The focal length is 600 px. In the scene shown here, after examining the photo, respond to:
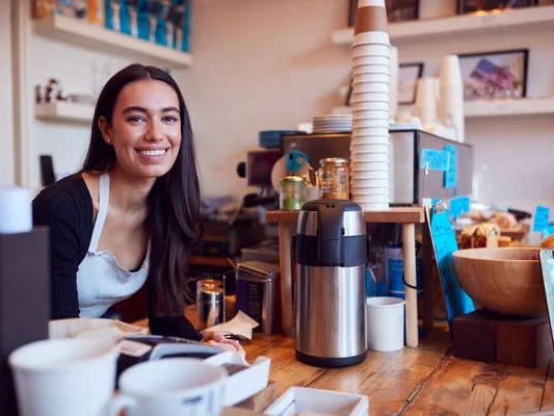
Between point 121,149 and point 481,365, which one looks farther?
point 121,149

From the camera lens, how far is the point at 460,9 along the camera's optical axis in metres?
3.40

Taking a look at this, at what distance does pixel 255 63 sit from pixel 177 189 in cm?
255

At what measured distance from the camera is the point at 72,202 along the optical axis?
153 cm

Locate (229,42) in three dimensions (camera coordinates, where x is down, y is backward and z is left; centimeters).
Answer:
(-117, -421, 34)

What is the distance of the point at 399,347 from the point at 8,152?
255 cm

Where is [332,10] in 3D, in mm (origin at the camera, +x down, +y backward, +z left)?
(-1255, -3814, -351)

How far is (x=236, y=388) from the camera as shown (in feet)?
2.87

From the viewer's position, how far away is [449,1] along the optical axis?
11.5 feet

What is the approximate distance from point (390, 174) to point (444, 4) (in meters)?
2.15

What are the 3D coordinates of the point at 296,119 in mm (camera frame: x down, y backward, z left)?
(-590, -3973, -131)

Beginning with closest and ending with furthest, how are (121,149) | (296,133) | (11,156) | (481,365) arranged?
(481,365), (121,149), (296,133), (11,156)

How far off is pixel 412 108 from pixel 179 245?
2.04 m

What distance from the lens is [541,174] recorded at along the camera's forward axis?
3381 millimetres

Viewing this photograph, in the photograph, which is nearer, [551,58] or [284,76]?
[551,58]

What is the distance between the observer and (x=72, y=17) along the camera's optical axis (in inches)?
131

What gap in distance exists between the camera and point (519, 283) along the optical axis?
1315 millimetres

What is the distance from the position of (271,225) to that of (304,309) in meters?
2.53

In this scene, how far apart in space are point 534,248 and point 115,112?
1169mm

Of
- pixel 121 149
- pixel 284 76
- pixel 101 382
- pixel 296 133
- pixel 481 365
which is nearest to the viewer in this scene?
pixel 101 382

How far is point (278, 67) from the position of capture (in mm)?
4032

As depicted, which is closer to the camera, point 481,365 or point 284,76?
point 481,365

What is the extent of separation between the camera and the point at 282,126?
4.04 meters
